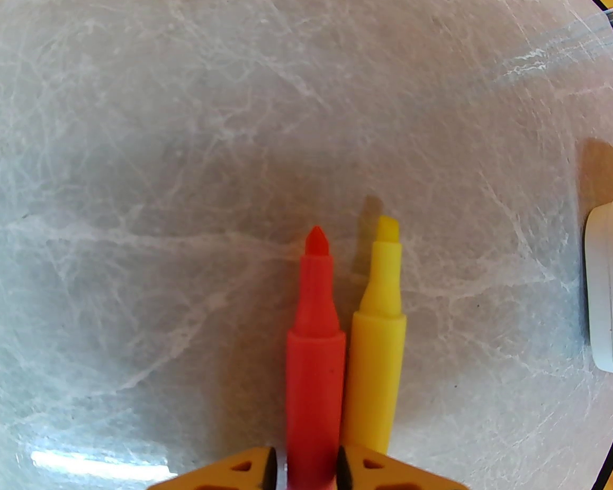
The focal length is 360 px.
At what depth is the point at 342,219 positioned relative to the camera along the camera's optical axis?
9.7cm

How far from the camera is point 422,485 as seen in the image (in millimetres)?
62

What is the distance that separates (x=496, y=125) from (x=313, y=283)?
93mm

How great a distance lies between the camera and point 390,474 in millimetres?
67

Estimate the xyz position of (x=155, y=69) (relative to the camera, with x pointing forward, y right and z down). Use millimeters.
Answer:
(82, -41, -50)

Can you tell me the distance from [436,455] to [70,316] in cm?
13.3

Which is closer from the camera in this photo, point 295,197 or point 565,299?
point 295,197

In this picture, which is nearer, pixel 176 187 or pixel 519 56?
pixel 176 187

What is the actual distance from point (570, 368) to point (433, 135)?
5.40 inches

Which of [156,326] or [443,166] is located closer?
[156,326]

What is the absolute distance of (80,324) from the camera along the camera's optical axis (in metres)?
0.078

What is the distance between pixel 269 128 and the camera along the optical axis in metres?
0.091

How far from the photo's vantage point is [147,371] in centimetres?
8.4

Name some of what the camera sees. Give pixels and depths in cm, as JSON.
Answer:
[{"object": "red pen", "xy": [314, 353], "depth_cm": 7.9}, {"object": "yellow pen", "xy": [377, 353], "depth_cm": 8.7}]

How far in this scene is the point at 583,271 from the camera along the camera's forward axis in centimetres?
13.1

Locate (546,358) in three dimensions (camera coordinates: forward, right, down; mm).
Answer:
(125, 109, 48)

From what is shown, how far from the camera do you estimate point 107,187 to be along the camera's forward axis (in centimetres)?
8.0
